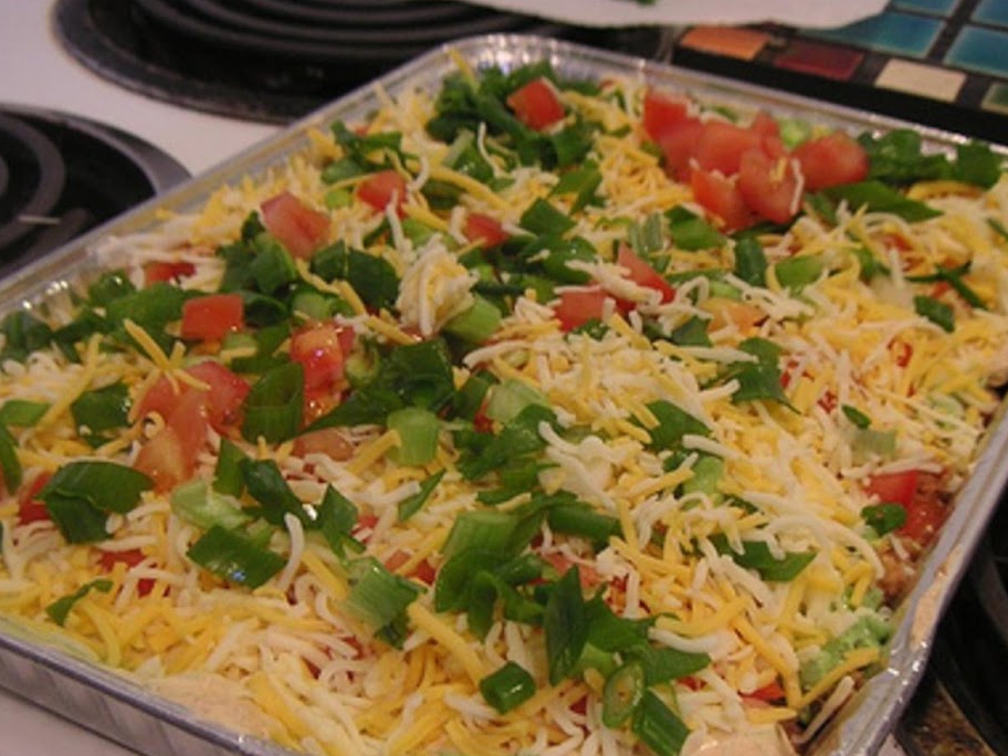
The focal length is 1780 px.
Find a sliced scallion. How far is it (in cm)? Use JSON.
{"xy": [235, 557], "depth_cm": 40.7}
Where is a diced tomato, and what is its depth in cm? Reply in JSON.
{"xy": [216, 394], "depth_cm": 45.0}
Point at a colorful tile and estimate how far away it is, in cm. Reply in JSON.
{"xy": [888, 33], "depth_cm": 67.2}
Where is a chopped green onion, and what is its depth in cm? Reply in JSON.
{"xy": [91, 496], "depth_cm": 41.9}
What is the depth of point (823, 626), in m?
0.409
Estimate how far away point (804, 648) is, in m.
0.403
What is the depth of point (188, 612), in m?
0.403
